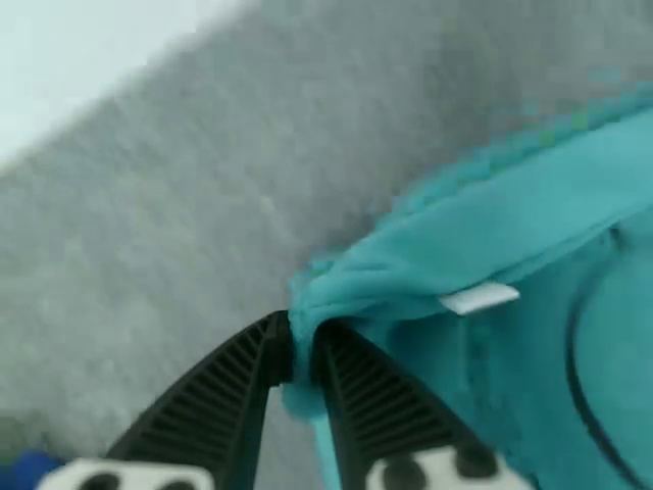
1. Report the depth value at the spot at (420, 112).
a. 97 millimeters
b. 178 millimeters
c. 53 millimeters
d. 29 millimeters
b.
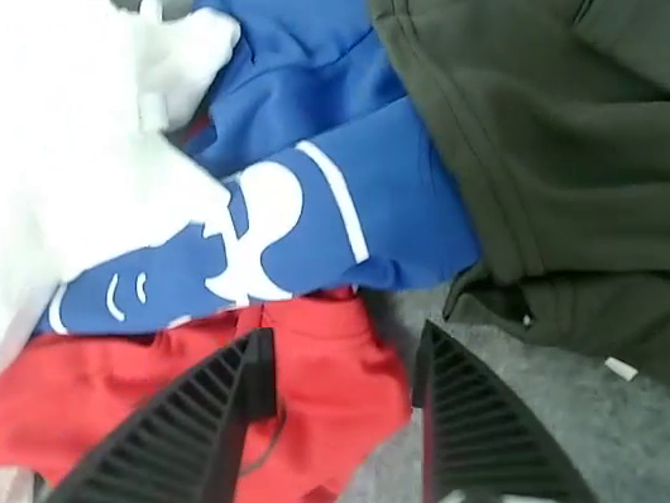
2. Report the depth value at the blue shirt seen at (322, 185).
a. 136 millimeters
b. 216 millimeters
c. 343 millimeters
b.
